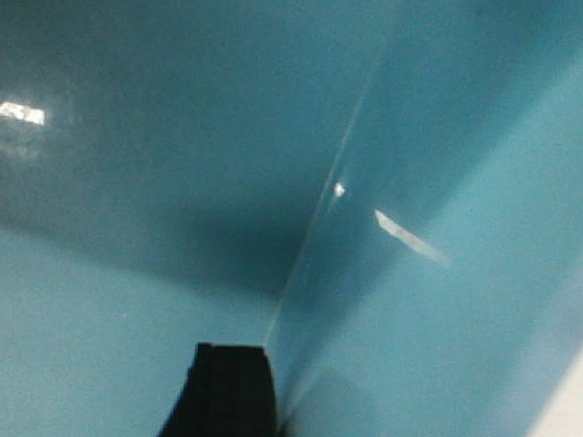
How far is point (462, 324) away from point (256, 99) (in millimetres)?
82

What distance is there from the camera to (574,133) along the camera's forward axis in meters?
0.063

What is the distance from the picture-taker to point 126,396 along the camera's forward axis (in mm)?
152

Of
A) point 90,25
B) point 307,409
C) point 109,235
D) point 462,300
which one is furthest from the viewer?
point 109,235

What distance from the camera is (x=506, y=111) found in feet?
0.262

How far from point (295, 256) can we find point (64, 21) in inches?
2.63

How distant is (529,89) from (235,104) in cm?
7.0

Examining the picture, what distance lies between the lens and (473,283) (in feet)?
0.216

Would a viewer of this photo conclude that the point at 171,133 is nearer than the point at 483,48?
No

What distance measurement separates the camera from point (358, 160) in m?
0.126

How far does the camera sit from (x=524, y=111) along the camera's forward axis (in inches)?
2.98

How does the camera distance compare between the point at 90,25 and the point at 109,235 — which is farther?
the point at 109,235

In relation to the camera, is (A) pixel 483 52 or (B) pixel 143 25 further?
(B) pixel 143 25

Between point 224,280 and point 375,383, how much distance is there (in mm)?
76

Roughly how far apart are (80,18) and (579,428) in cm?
16.8

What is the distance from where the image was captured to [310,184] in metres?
0.138

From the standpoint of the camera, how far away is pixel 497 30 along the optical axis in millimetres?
92

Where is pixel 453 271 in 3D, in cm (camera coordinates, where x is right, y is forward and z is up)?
(1.8, 7.0, -0.6)

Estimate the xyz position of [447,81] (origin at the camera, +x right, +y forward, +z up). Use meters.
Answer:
(0.024, 0.099, 0.022)

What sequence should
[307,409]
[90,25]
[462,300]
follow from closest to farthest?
[462,300]
[307,409]
[90,25]

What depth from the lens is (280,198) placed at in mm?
140

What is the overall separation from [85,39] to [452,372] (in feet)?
0.322

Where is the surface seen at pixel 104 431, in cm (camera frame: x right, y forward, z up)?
(-4.4, 15.4, -5.1)
